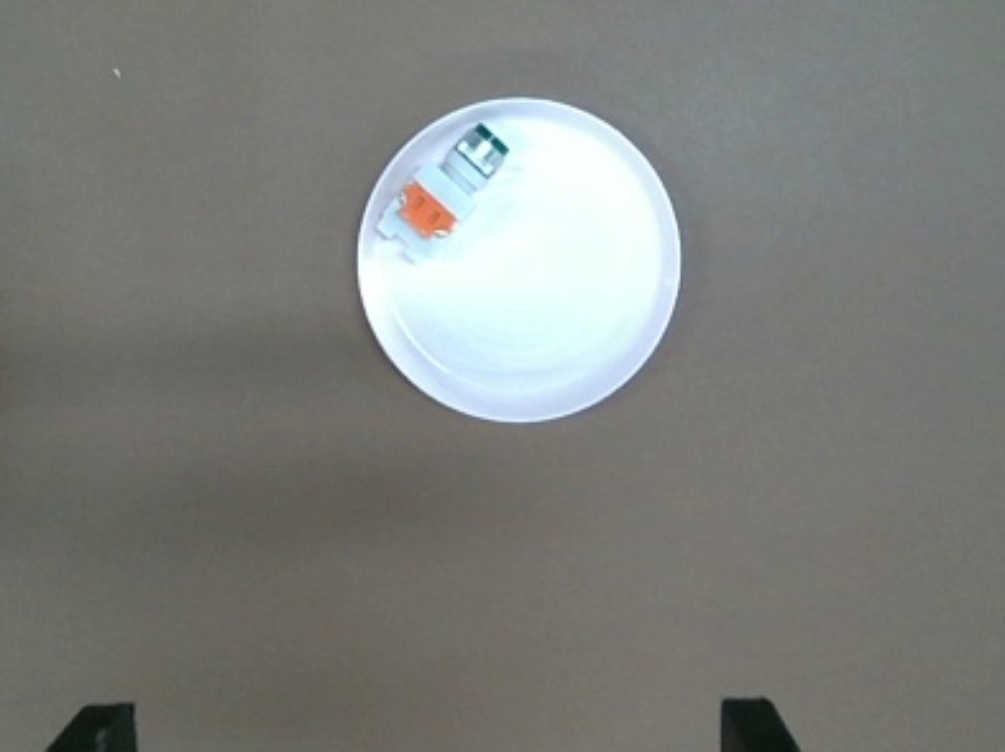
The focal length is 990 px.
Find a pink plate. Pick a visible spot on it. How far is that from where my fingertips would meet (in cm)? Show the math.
Where the fingertips would meet: pixel (429, 720), depth ≈ 16.4 cm
Pink plate: pixel (566, 315), depth ≈ 58.5 cm
Ahead = object depth - fingertip depth = 58.5 - 16.4 = 42.1 cm
Right of the fingertips ≈ 5.3 cm
Down from the fingertips ≈ -8.6 cm
Distance = √(ahead² + right² + down²) = √(42.1² + 5.3² + (-8.6)²) = 43.3 cm
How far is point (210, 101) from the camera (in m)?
0.57
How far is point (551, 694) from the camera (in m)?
0.62
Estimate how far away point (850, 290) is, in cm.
58.2
